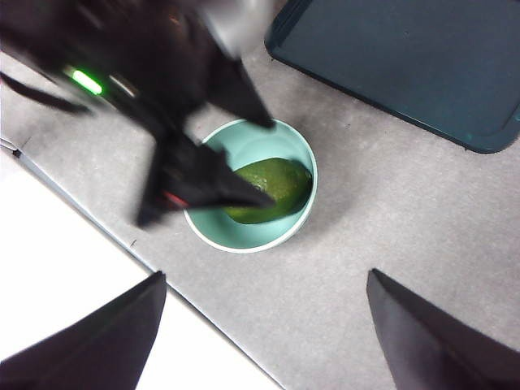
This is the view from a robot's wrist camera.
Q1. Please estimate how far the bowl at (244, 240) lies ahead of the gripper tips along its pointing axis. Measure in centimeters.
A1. Roughly 18.0 cm ahead of the tips.

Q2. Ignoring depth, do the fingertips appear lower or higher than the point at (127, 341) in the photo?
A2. In the photo, the fingertips appear higher than the point at (127, 341).

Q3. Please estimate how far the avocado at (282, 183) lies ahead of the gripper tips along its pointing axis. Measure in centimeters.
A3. Roughly 18.2 cm ahead of the tips.

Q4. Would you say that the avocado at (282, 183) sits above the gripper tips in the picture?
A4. Yes.

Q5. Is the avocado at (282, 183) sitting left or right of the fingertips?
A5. right

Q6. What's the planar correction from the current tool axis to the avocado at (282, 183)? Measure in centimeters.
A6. Go 1.3 cm to the right and 2.9 cm down.

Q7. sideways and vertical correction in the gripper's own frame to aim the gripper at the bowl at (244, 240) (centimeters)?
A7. The alignment correction needed for the bowl at (244, 240) in the gripper's own frame is 1.9 cm to the left and 8.2 cm down.

